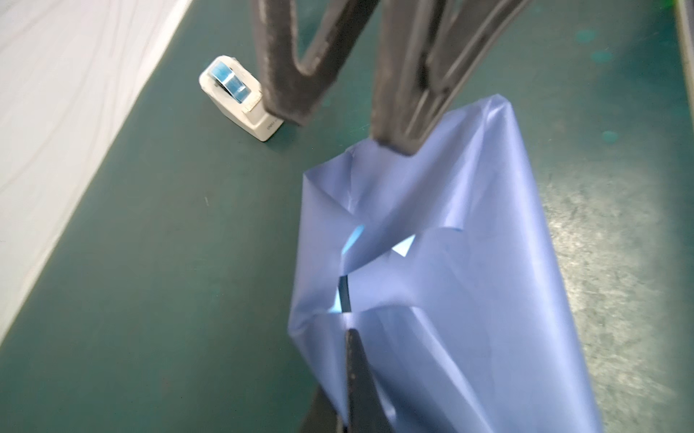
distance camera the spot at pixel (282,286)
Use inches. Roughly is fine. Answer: 10
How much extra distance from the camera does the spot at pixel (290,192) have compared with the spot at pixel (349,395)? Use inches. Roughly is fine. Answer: 9
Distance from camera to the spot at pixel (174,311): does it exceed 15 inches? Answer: No.
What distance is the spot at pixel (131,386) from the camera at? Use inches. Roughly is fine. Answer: 10
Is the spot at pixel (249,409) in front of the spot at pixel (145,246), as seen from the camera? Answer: Yes.
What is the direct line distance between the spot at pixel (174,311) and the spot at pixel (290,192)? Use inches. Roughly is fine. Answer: 7
